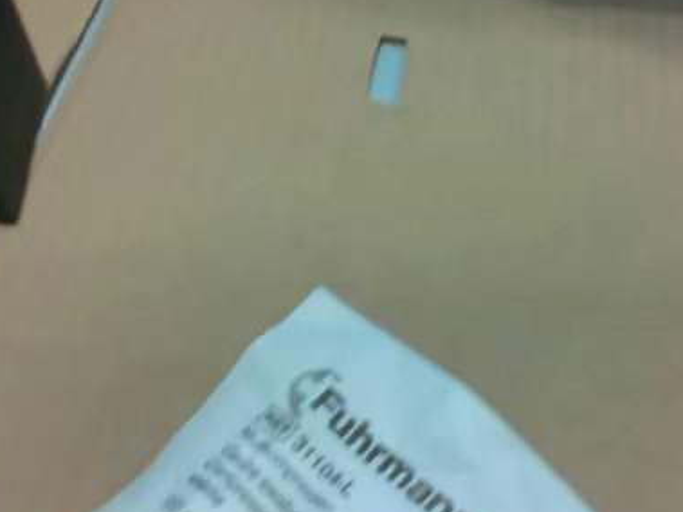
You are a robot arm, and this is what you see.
Input: From the camera, how far is pixel (471, 278)? No need to be exact.
Output: About 26 cm
Input: Which lies at a shorter distance from the camera: pixel (200, 182) or pixel (116, 478)?
Output: Pixel (116, 478)
Input: Give the depth of pixel (116, 336) relative to the camera. No need to be exact.
Output: About 24 cm
Input: Determine the distance from pixel (404, 118) to pixel (458, 96). No need to be exact.
Output: About 2 cm
Input: I'd like the distance from the camera to pixel (404, 118). No need to be exact.
Output: About 29 cm
Input: Please report the distance between the lens and pixel (554, 188). No need to be exact.
Output: About 28 cm
Input: How far is pixel (458, 96) from me, looking through this camera? No need to be exact.
Output: About 30 cm
